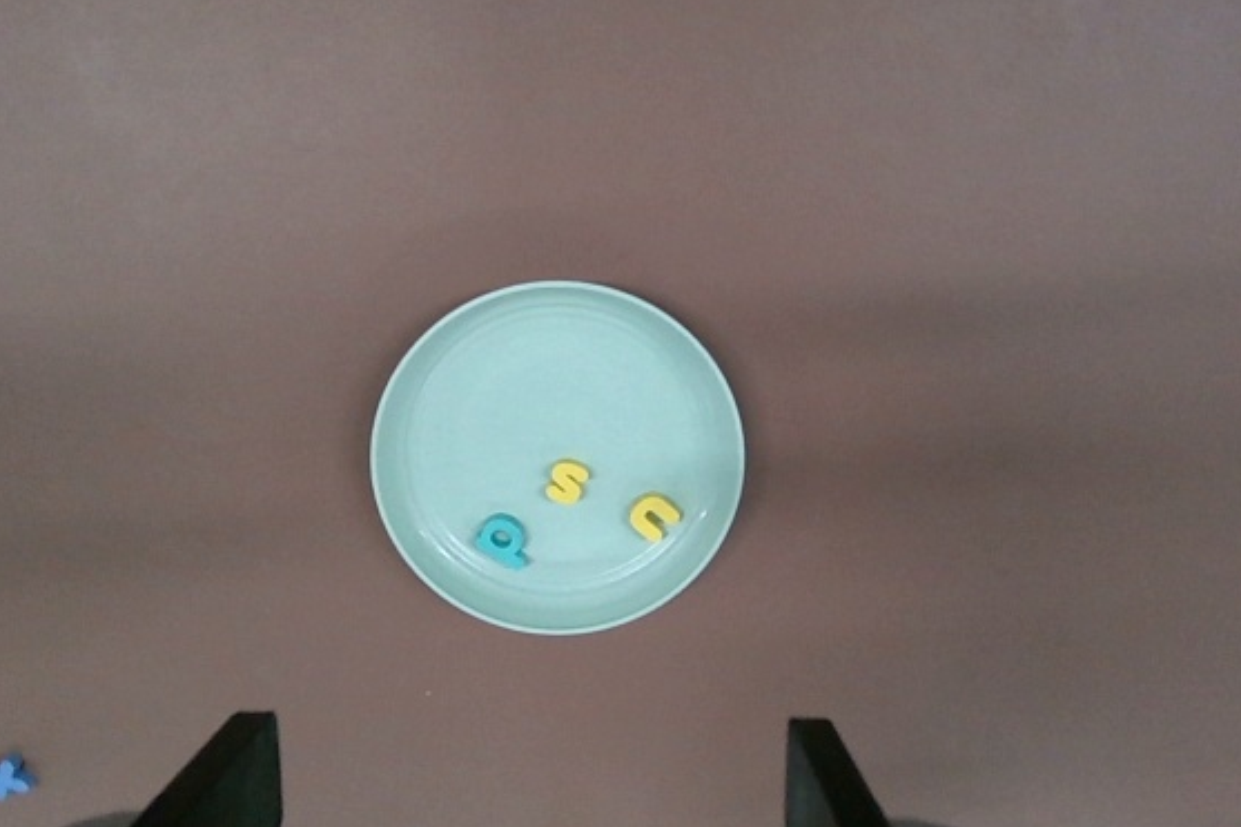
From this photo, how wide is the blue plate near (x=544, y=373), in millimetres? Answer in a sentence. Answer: The real-world width of the blue plate near (x=544, y=373) is close to 196 millimetres.
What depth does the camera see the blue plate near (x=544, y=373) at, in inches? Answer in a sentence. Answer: The blue plate near (x=544, y=373) sits 18.3 inches from the camera.
